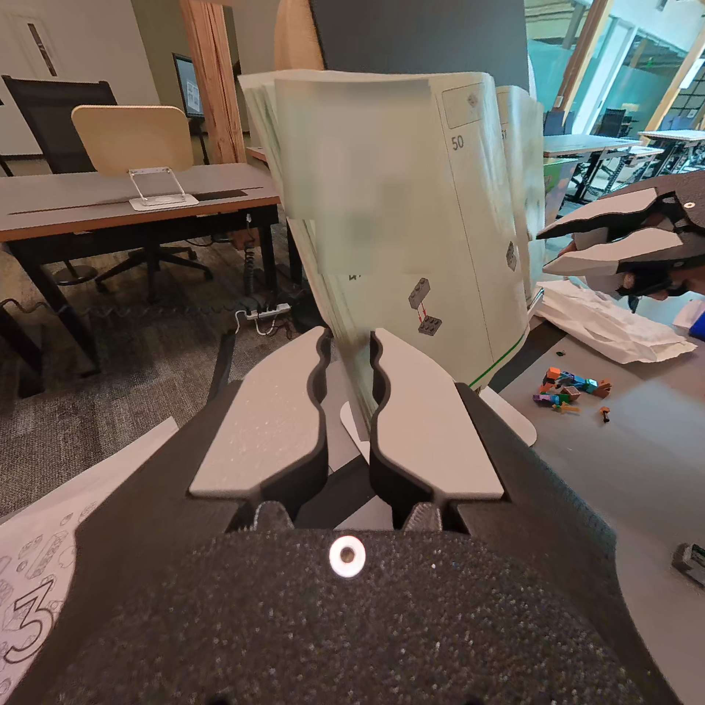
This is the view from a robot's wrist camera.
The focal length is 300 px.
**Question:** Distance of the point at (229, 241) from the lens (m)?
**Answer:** 2.54 meters

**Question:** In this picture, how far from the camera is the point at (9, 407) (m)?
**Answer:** 1.21 meters

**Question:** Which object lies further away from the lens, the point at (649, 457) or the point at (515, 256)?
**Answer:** the point at (649, 457)

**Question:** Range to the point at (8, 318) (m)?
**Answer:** 1.27 meters

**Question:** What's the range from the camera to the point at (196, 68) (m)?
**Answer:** 1.80 meters

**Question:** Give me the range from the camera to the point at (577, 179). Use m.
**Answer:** 4.25 meters

